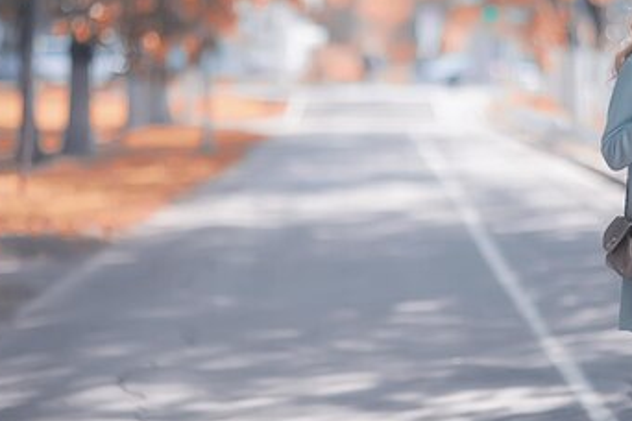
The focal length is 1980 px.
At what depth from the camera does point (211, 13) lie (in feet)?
113

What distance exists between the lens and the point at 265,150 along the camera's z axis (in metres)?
40.3

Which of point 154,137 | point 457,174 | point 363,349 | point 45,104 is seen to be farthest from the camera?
point 45,104

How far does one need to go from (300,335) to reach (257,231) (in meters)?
8.21

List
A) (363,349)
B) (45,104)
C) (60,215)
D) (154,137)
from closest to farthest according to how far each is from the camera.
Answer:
(363,349) < (60,215) < (154,137) < (45,104)

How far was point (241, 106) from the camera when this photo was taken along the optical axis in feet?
220

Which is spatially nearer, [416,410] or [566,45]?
[416,410]

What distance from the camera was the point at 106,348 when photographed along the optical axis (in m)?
12.4

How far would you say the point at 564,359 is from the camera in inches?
456

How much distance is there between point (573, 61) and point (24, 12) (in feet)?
71.6

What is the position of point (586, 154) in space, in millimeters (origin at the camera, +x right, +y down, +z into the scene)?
(4879, -1016, 35597)

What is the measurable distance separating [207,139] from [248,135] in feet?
25.7

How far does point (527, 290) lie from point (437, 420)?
5.71m

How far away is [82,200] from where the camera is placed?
25.0 metres

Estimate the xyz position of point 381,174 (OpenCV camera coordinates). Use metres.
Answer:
(1.04, -0.57, 31.51)

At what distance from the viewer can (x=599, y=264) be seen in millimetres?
17161

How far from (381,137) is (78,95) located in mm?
11246

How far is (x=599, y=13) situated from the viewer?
4651cm

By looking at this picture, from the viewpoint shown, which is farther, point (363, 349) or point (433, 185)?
point (433, 185)

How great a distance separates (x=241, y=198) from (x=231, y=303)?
1163cm

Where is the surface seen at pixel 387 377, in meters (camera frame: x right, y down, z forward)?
(0.39, 0.93, 11.00)

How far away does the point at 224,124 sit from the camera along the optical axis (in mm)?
53335

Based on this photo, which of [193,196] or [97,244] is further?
[193,196]
